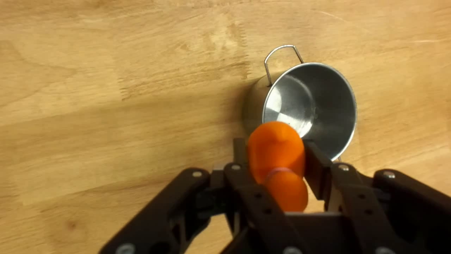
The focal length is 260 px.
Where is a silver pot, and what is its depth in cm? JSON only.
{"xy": [307, 101], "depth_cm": 29.2}
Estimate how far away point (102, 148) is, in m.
0.257
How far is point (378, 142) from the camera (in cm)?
33.7
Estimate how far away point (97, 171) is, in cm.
25.8
